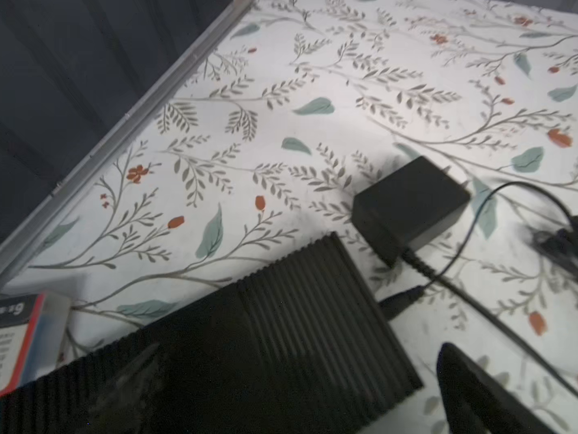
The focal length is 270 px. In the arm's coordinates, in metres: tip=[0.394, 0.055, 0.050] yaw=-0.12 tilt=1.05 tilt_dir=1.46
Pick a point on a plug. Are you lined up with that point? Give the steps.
Plug: pixel (412, 204)
Where the gripper would land if lowered vertically: (298, 365)
Error right in the image ≈ 0.058 m
Error up in the image ≈ 0.065 m
Image right, in the arm's axes = (cos(yaw), sin(yaw)) = (cos(-0.12), sin(-0.12)) = (0.993, -0.120)
Image up, in the arm's axes = (-sin(yaw), cos(yaw)) = (0.120, 0.993)
Move = error right × image right + error up × image up = 0.058 × (0.993, -0.120) + 0.065 × (0.120, 0.993) = (0.065, 0.058) m
Target = tip + move = (0.394, 0.055) + (0.065, 0.058) = (0.459, 0.113) m
Distance to move = √(0.065² + 0.058²) = 0.087 m
Lined up (within 0.02 m)? 0.087 ≥ 0.02, so no
